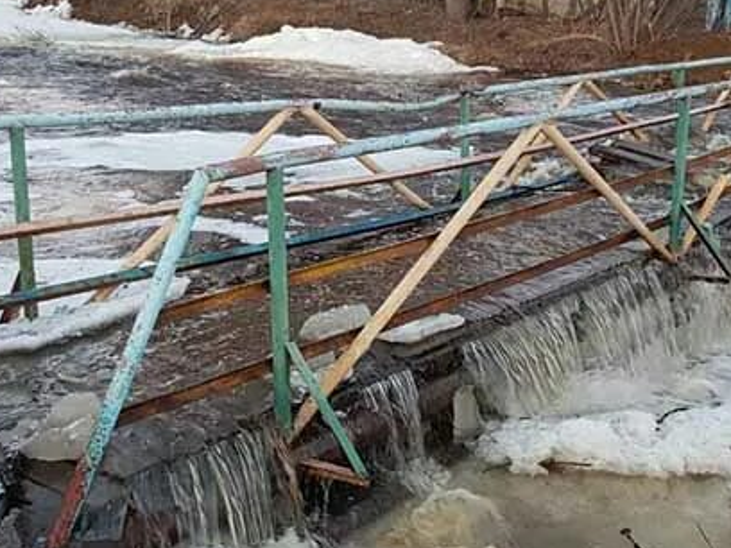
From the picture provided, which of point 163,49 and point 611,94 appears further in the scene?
point 163,49

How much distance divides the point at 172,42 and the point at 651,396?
71.4ft

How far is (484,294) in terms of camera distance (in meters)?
6.36

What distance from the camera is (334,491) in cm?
473

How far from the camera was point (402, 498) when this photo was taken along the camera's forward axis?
16.4 ft

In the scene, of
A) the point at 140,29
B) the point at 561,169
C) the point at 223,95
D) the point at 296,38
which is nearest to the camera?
the point at 561,169

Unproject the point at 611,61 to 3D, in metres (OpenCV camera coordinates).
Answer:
(4.33, -3.72, 19.68)

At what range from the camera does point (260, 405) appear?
4.91 metres

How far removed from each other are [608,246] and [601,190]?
1008mm

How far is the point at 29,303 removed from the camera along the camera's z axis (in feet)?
17.8

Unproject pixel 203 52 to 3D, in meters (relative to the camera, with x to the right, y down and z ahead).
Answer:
(-3.24, -4.43, 22.77)

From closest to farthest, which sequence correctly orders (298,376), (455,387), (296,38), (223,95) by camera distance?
(298,376)
(455,387)
(223,95)
(296,38)

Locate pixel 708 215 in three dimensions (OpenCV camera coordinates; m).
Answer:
(2.37, -0.40, 7.68)

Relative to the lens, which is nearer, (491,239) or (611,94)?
(491,239)

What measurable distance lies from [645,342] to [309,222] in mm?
2802

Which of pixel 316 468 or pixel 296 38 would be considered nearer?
pixel 316 468

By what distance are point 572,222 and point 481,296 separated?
7.61ft

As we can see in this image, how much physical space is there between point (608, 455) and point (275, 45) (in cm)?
1858

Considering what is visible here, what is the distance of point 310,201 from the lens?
9.28 meters

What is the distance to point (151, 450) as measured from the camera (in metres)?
4.46

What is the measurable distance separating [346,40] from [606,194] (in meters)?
16.9

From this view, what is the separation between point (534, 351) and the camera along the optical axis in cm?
605

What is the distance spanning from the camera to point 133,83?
1774cm
